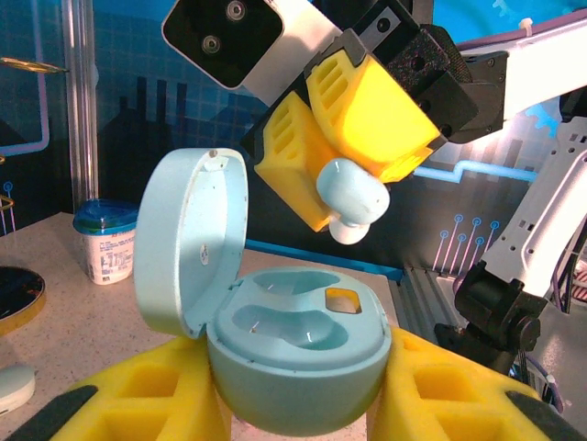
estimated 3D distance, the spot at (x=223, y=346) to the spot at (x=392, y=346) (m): 0.03
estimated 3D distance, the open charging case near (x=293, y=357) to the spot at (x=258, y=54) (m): 0.14
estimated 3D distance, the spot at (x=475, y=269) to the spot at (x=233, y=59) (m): 0.39
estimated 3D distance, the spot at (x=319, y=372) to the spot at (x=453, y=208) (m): 0.73
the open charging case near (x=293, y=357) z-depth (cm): 6
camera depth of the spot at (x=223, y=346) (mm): 68
